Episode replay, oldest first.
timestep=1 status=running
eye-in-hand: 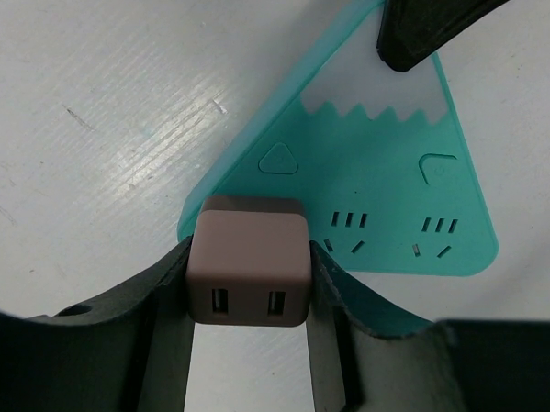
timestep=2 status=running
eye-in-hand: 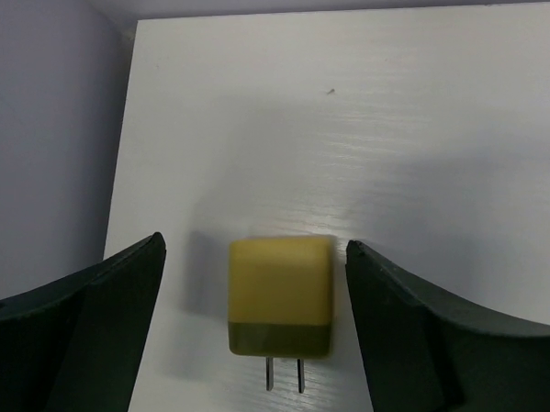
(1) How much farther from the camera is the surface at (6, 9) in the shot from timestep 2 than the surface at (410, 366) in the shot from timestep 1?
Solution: 10.0 centimeters.
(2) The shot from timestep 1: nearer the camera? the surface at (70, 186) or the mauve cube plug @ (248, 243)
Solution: The mauve cube plug @ (248, 243).
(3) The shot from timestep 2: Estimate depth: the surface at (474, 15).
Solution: Roughly 14.8 centimeters.
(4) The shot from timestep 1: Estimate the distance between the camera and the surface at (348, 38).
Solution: Roughly 12.4 centimeters.
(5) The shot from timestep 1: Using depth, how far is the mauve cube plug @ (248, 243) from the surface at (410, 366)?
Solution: Roughly 7.7 centimeters.
